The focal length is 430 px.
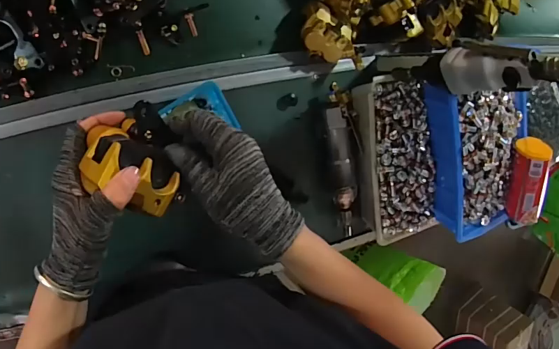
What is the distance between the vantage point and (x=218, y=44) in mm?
553

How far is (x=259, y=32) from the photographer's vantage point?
58.0cm

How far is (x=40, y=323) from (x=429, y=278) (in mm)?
835

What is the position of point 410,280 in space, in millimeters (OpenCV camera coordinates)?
(310, 227, 925)

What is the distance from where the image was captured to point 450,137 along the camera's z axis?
570 mm

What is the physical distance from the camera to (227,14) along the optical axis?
55.2 centimetres

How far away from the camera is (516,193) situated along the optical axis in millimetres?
604

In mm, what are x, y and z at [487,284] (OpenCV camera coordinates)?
(1076, 498, 1905)

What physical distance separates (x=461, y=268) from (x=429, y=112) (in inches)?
63.74

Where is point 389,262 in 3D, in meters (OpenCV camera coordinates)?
(0.266, 0.195, 0.963)

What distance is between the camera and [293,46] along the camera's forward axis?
59.8 centimetres

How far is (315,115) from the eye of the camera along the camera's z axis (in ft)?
2.073

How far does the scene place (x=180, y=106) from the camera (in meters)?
0.520

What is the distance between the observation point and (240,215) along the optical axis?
342mm
